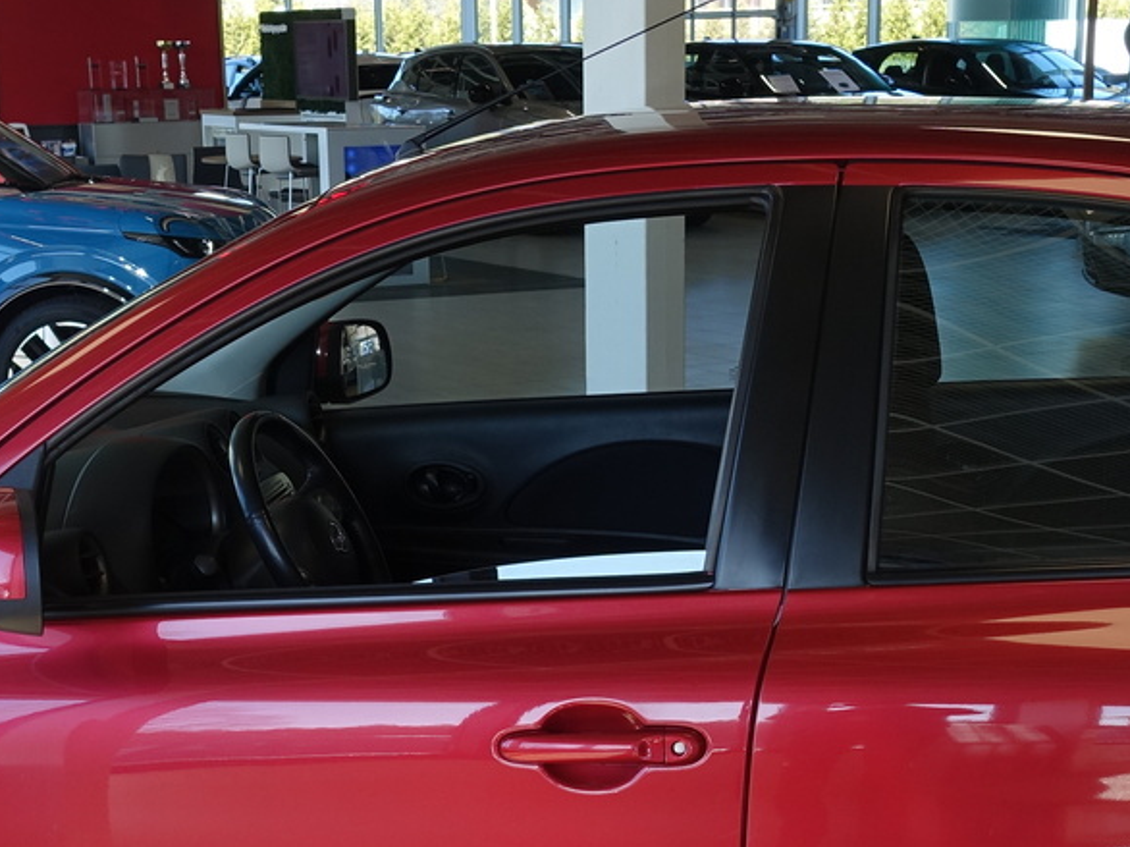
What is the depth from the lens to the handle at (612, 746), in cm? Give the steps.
Edges: (496, 747), (705, 747)
Actual size across the view ~ 23.3 cm
Size in the image = 705 - 496 = 209 px
Focal length ~ 2080 px
Distance = focal length * actual size / size in the image = 2080 * 23.3 / 209 = 231.9 cm
